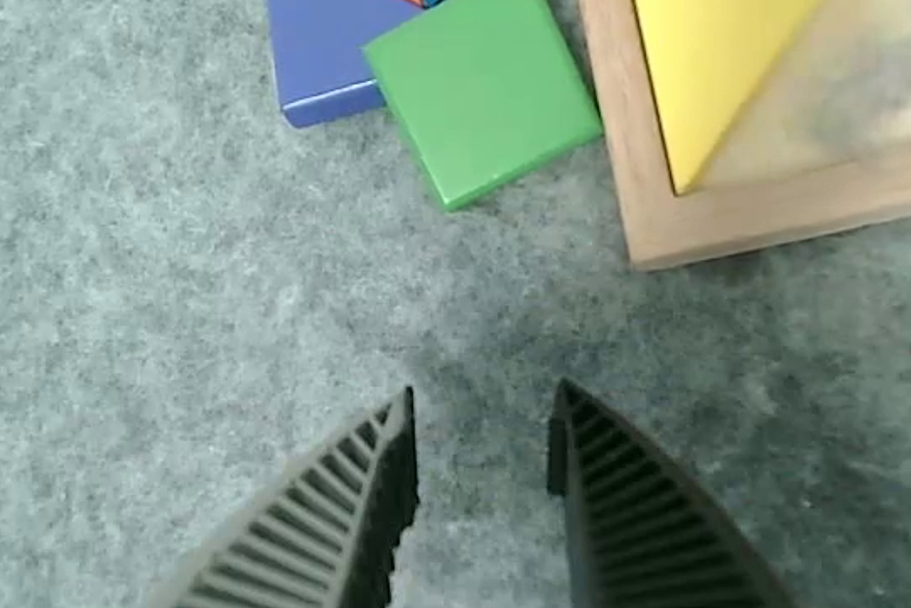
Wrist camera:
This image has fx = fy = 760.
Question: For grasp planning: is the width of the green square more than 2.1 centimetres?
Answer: Yes.

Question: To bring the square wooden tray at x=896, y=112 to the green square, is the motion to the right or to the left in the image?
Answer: Left.

